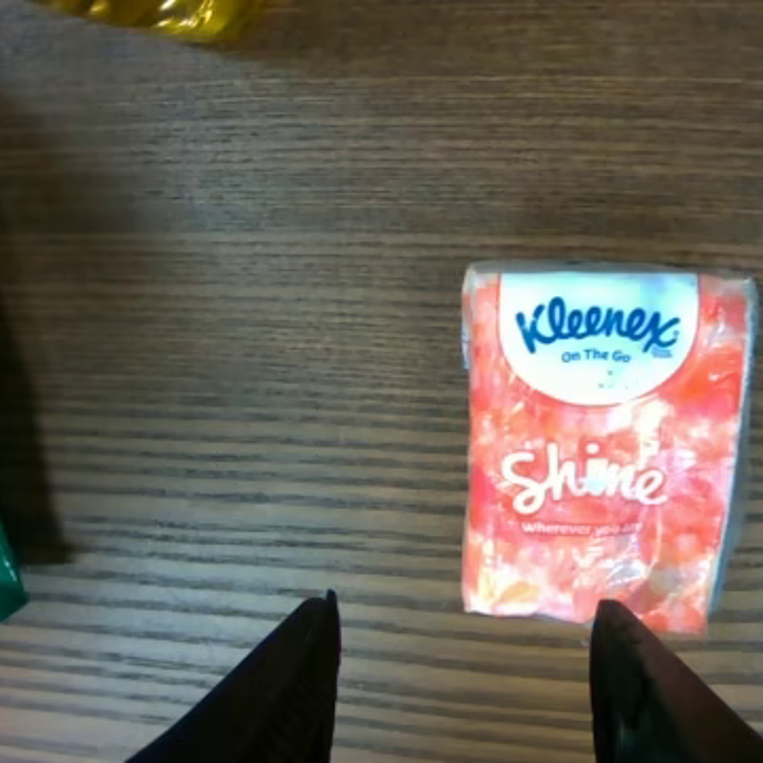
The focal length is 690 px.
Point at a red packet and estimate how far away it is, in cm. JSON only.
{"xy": [609, 346], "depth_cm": 12.9}
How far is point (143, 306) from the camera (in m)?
0.171
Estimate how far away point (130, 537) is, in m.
0.188
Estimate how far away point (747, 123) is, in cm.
14.1
